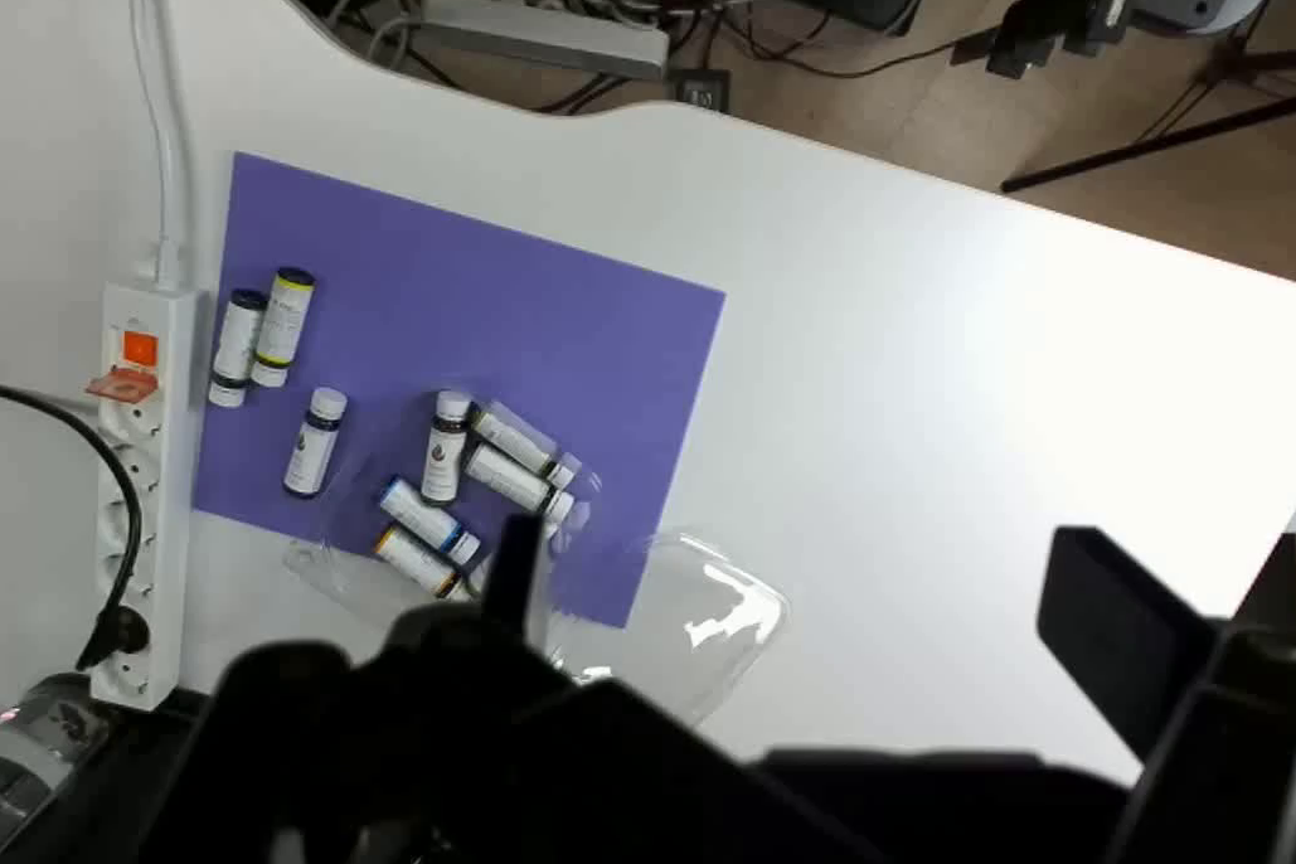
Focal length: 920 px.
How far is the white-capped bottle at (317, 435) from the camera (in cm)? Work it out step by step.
Actual size ≈ 8.0 cm
Edge pixels: (298, 495), (332, 388)
Size in pixels = √((332 - 298)² + (495 - 388)²) = 112 px
Distance from the camera = focal length · actual size / size in pixels = 920 · 8.0 / 112 = 65.7 cm
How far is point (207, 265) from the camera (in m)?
0.611
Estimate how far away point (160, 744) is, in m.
0.713
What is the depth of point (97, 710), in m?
0.706
